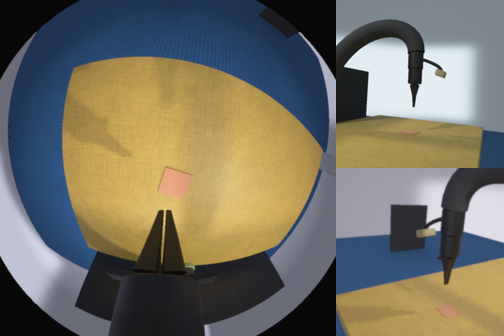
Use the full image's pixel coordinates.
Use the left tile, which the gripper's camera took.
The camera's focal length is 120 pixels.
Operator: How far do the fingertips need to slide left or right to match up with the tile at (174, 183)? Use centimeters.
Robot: Best guess: 1.7 cm right.
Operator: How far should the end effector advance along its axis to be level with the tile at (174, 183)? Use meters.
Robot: Approx. 0.098 m.
